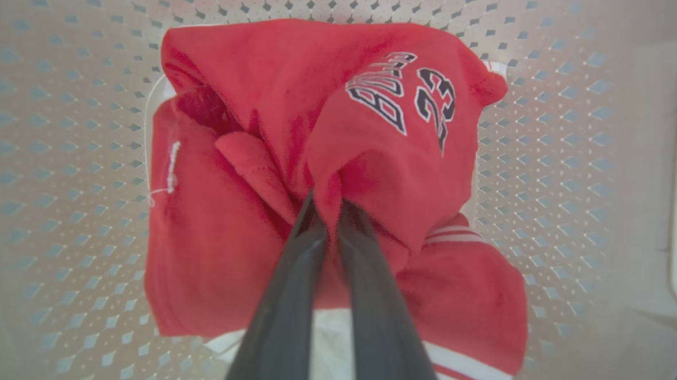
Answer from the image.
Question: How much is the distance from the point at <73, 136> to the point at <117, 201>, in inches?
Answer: That's roughly 1.9 in.

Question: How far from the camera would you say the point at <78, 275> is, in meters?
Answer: It's about 0.161 m away.

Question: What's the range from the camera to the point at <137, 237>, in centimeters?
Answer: Roughly 19.9 cm.

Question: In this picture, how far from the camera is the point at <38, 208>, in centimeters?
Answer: About 13.6 cm.

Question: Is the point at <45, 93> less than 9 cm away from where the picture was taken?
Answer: No.

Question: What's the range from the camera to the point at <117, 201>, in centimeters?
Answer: Around 18.5 cm.

